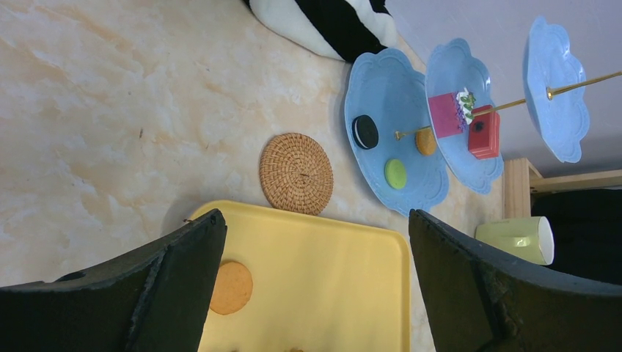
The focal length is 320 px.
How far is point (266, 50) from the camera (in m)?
0.36
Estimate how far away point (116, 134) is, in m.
0.25
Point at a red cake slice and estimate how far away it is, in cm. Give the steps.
Location: (485, 126)
Endpoints: (483, 158), (484, 114)
Apparent size = sqrt((484 - 483)**2 + (158 - 114)**2) = 44 px
Physical size ~ 5.8 cm
Depth = focal length * physical size / apparent size = 320 * 5.8 / 44 = 42.2 cm
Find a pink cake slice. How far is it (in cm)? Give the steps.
Location: (444, 104)
Endpoints: (442, 94), (449, 136)
Apparent size = sqrt((449 - 442)**2 + (136 - 94)**2) = 43 px
Physical size ~ 4.7 cm
Depth = focal length * physical size / apparent size = 320 * 4.7 / 43 = 35.0 cm
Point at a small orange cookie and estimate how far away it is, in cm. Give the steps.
Location: (232, 293)
Endpoints: (226, 314), (239, 263)
Apparent size = sqrt((239 - 226)**2 + (314 - 263)**2) = 53 px
Physical size ~ 4.3 cm
Depth = focal length * physical size / apparent size = 320 * 4.3 / 53 = 26.0 cm
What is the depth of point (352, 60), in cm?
43.4
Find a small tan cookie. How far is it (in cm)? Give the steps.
Location: (424, 136)
Endpoints: (422, 129), (429, 155)
Apparent size = sqrt((429 - 422)**2 + (155 - 129)**2) = 27 px
Physical size ~ 4.5 cm
Depth = focal length * physical size / apparent size = 320 * 4.5 / 27 = 53.3 cm
